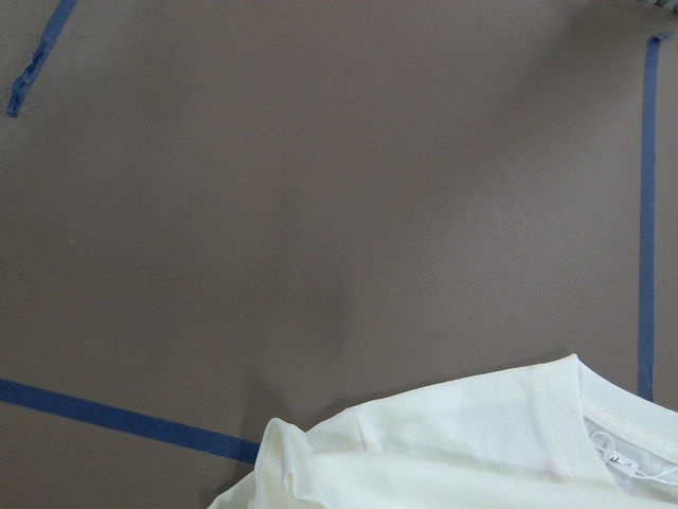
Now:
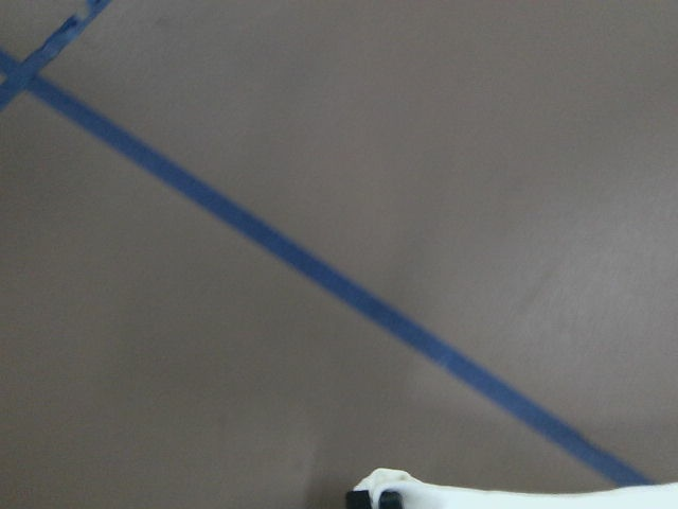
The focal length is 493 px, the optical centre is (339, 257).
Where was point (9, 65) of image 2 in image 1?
out of view
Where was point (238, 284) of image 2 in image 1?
out of view
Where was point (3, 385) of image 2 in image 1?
out of view
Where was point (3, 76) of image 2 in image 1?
out of view
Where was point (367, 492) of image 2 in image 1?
out of view
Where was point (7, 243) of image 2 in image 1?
out of view
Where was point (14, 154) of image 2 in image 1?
out of view
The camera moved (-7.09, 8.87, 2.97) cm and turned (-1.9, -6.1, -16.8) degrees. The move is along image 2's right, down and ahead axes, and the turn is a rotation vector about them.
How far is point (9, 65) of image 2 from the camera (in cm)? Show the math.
In image 1: out of view, so can't triangulate
Estimated depth ≈ 22.6 cm
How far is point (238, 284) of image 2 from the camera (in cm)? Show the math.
In image 1: out of view, so can't triangulate
Estimated depth ≈ 21.1 cm
